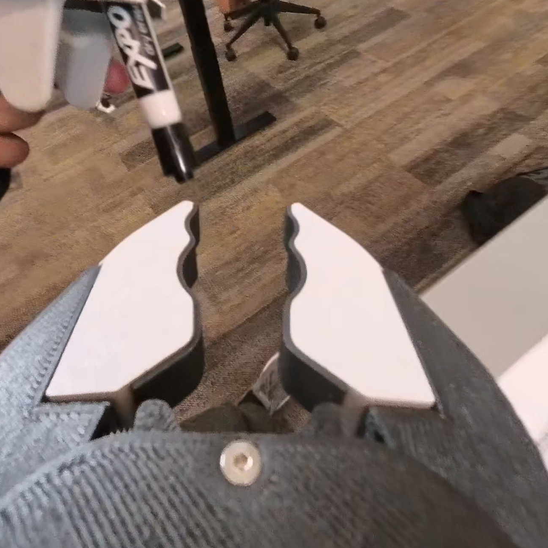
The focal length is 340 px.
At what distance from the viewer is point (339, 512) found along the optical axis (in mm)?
52

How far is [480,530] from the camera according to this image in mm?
52

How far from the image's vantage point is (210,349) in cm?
121.3

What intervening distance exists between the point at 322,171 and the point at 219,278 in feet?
2.220

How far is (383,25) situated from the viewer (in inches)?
79.16

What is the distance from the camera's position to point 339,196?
146.1 cm

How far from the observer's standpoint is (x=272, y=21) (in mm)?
1906

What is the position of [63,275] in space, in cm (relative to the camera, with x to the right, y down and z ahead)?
(-89.3, 0.0, 138.4)

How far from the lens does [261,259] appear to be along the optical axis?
4.443 feet

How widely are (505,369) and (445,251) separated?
94.8cm

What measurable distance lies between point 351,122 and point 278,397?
1.315 metres

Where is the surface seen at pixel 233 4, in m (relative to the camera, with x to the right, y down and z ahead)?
(-0.283, -1.888, 2.132)

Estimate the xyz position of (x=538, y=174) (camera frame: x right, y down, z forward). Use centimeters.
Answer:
(92.0, -36.1, 125.2)

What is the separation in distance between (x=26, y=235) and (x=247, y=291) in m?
1.097

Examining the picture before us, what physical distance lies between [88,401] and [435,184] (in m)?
1.606

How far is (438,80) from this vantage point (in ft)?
5.719

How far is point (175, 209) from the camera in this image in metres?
0.117

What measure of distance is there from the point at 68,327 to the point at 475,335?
1.653 feet
